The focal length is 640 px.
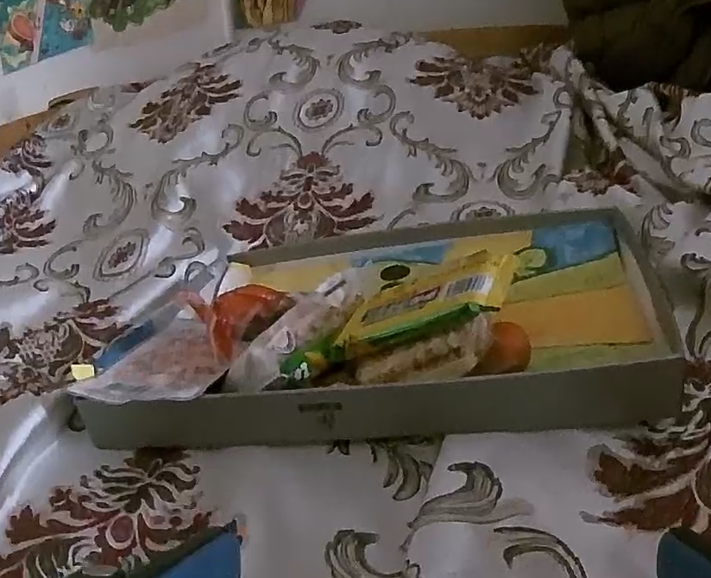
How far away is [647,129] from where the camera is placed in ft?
2.018

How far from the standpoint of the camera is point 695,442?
0.273 metres

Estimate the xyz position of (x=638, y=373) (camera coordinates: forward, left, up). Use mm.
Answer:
(280, -132, -38)

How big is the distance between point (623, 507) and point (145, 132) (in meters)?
0.758

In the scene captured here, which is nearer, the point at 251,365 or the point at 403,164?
the point at 251,365

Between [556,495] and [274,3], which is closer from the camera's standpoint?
[556,495]

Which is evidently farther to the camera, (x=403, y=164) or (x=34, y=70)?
(x=34, y=70)

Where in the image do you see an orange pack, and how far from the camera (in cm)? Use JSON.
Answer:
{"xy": [243, 314], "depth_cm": 42.6}

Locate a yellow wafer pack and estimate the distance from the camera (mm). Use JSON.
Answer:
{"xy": [433, 301], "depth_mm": 344}

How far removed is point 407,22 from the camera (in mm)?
1197

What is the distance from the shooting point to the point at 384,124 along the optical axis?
0.767m

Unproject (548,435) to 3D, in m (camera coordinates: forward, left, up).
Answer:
(0.302, -0.094, -0.071)

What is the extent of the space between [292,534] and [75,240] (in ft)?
1.764

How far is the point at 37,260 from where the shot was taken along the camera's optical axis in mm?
661

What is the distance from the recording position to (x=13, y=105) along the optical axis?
4.237 ft

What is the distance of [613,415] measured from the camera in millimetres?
293

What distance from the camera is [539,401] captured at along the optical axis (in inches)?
11.70

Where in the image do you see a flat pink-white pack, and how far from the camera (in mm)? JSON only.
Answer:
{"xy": [157, 366], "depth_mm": 404}

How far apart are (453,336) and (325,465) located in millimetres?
94

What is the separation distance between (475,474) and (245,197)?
19.97 inches
